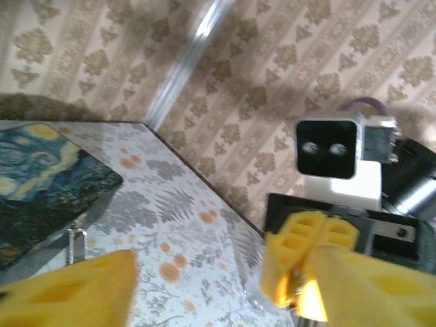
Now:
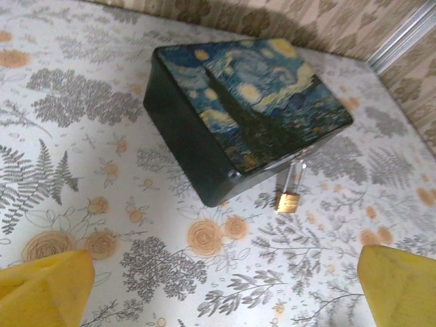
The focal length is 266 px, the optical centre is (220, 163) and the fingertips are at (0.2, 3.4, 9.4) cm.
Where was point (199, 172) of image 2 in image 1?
out of view
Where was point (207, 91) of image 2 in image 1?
out of view
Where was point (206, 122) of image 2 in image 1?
out of view
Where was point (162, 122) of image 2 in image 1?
out of view
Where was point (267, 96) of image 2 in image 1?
[25, 183]
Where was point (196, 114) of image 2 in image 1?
out of view
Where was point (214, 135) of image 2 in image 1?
out of view
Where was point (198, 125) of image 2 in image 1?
out of view
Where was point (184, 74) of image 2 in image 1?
out of view
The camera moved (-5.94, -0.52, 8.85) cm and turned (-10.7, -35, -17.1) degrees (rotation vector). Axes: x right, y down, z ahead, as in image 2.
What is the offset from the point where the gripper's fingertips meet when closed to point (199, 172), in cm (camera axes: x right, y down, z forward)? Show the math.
Same point in image 1: out of view, so can't triangulate
Depth ~ 29.6 cm
Right of the camera = (x - centre x) * depth / focal length = (199 - 220) * 29.6 / 266 = -2.3 cm
Down from the camera = (y - centre y) * depth / focal length = (172 - 163) * 29.6 / 266 = 1.0 cm
Offset = (right, down, depth) - fingertips = (-2.3, 1.0, 29.6) - (0.2, 3.4, 9.4) = (-2.5, -2.4, 20.2) cm
Between the fingers? no
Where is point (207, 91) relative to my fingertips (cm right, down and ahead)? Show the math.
Same point in image 1: out of view, so can't triangulate
Depth ~ 28.8 cm
Right of the camera = (x - centre x) * depth / focal length = (207 - 220) * 28.8 / 266 = -1.4 cm
Down from the camera = (y - centre y) * depth / focal length = (91 - 163) * 28.8 / 266 = -7.8 cm
Offset = (right, down, depth) - fingertips = (-1.4, -7.8, 28.8) - (0.2, 3.4, 9.4) = (-1.6, -11.2, 19.4) cm
Between the fingers? no
